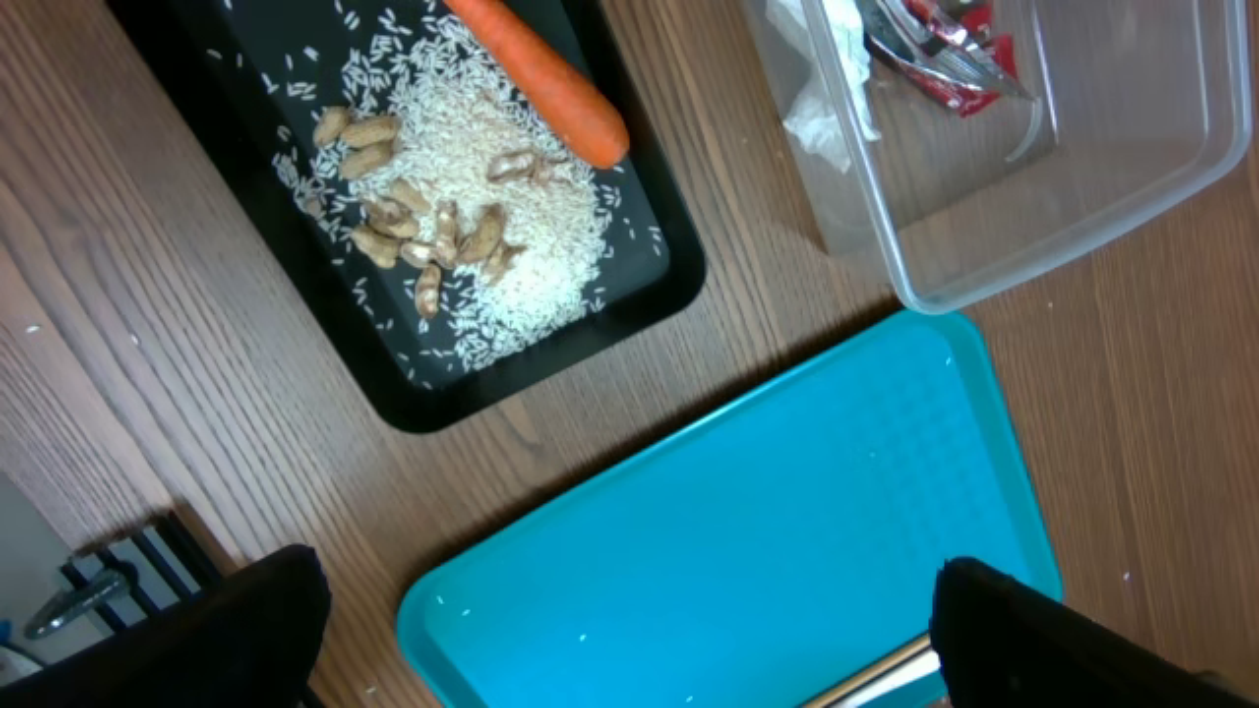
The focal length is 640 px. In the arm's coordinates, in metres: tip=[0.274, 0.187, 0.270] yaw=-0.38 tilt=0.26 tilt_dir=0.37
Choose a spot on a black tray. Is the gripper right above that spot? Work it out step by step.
Black tray: at (425, 394)
Going straight down, the gripper lands at: (536, 283)
Error right in the picture ≈ -0.064 m
Error up in the picture ≈ -0.062 m
Picture right, in the arm's axes = (cos(yaw), sin(yaw)) = (cos(-0.38), sin(-0.38)) = (0.929, -0.371)
Picture up, in the arm's axes = (-sin(yaw), cos(yaw)) = (0.371, 0.929)
Move = error right * picture right + error up * picture up = -0.064 * (0.929, -0.371) + (-0.062) * (0.371, 0.929) = (-0.082, -0.034) m
Target = tip + move = (0.274, 0.187) + (-0.082, -0.034) = (0.192, 0.153) m
Distance to move = sqrt((-0.082)^2 + (-0.034)^2) = 0.089 m
Lined up (within 0.02 m)? 0.089 >= 0.02, so no
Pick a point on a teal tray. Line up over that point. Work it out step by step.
Teal tray: at (715, 581)
Going straight down, the gripper lands at: (536, 283)
Error right in the picture ≈ 0.113 m
Error up in the picture ≈ -0.206 m
Picture right, in the arm's axes = (cos(yaw), sin(yaw)) = (cos(-0.38), sin(-0.38)) = (0.929, -0.371)
Picture up, in the arm's axes = (-sin(yaw), cos(yaw)) = (0.371, 0.929)
Move = error right * picture right + error up * picture up = 0.113 * (0.929, -0.371) + (-0.206) * (0.371, 0.929) = (0.029, -0.233) m
Target = tip + move = (0.274, 0.187) + (0.029, -0.233) = (0.303, -0.046) m
Distance to move = sqrt(0.029^2 + (-0.233)^2) = 0.235 m
Already lined up (within 0.02 m)? 0.235 >= 0.02, so no
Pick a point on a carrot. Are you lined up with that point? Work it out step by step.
Carrot: at (575, 109)
Going straight down, the gripper lands at: (536, 283)
Error right in the picture ≈ 0.020 m
Error up in the picture ≈ 0.089 m
Picture right, in the arm's axes = (cos(yaw), sin(yaw)) = (cos(-0.38), sin(-0.38)) = (0.929, -0.371)
Picture up, in the arm's axes = (-sin(yaw), cos(yaw)) = (0.371, 0.929)
Move = error right * picture right + error up * picture up = 0.020 * (0.929, -0.371) + 0.089 * (0.371, 0.929) = (0.052, 0.075) m
Target = tip + move = (0.274, 0.187) + (0.052, 0.075) = (0.326, 0.262) m
Distance to move = sqrt(0.052^2 + 0.075^2) = 0.091 m
Lined up (within 0.02 m)? 0.091 >= 0.02, so no
